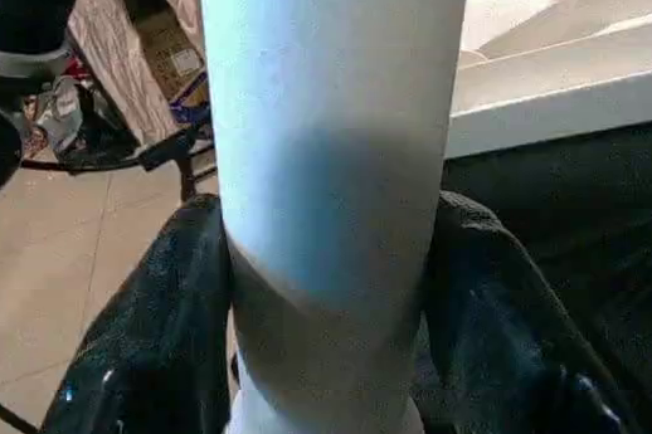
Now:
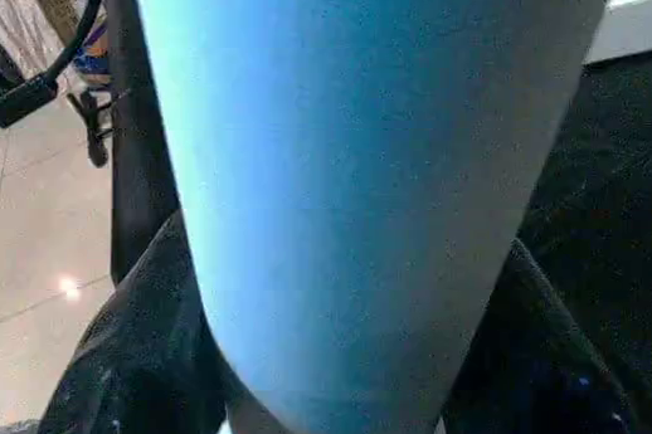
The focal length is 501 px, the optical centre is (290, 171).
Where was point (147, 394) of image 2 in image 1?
on the gripper
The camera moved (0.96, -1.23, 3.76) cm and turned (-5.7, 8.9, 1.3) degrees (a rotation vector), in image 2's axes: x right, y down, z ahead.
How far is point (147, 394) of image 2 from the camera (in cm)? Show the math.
Match in image 1: it moves with the camera, so can't triangulate
Depth by eye ≈ 5.9 cm
